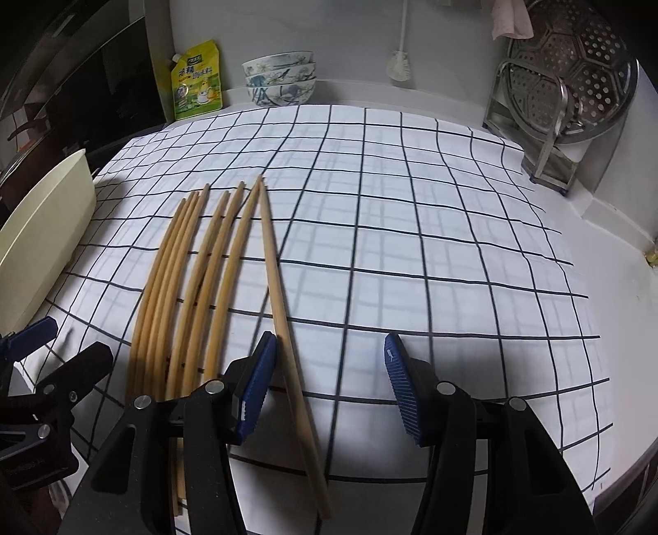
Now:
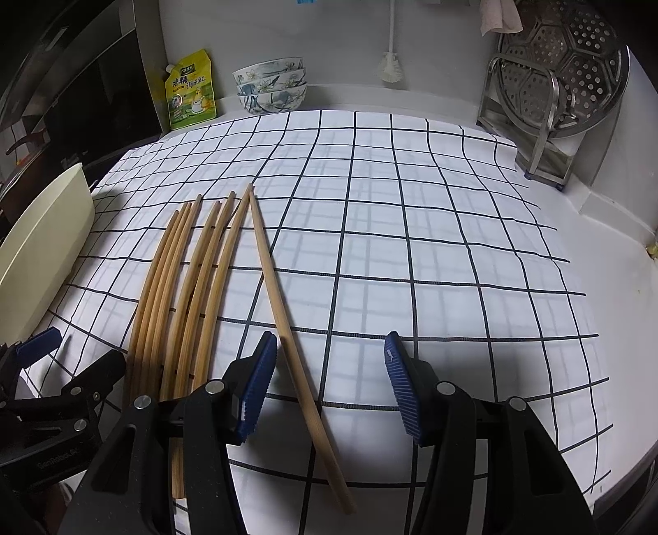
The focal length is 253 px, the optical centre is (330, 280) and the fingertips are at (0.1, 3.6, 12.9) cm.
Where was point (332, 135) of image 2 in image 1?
[342, 130]
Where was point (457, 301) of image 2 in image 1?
[469, 298]
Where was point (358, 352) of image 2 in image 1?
[375, 346]
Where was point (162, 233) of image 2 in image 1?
[168, 221]
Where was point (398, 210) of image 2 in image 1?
[410, 207]
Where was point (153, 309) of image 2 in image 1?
[158, 299]
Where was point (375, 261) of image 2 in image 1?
[389, 256]
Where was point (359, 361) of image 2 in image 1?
[375, 356]
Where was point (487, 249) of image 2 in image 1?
[497, 249]
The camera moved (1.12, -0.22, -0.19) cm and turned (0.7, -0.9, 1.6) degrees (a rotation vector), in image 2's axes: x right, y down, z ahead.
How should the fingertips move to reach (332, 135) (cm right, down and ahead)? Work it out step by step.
Same point in image 1: (342, 130)
Lens distortion: significant, but it mostly cancels in the depth
Corrected for the turn = (342, 130) rotated by (-0.7, 0.9, -1.6) degrees = (342, 134)
Parallax in x = 342 - 332 = 10 px
Pixels from centre = 342 - 330 = 12 px
Depth = (focal length * move right - pixels from centre * move ahead) / parallax = (253 * 1.12 - 12 * (-0.19)) / 10 = (283.36 - (-2.28)) / 10 = 285.64 / 10 = 28.6 cm
Right of the camera: about 0.2 cm
Down from the camera: about -18.7 cm
From the fingertips = (right, down, depth) - fingertips = (0.2, -18.7, 28.6) - (0.1, 3.6, 12.9) = (0.1, -22.3, 15.7) cm
Would the fingertips close on that exact spot? no
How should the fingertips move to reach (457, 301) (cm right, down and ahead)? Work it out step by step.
Same point in image 1: (469, 298)
Lens distortion: too large to triangulate
Depth by eye: about 14.0 cm
Right of the camera: about 7.7 cm
Down from the camera: about 1.2 cm
From the fingertips = (right, down, depth) - fingertips = (7.7, 1.2, 14.0) - (0.1, 3.6, 12.9) = (7.6, -2.4, 1.1) cm
Would the fingertips close on that exact spot? no
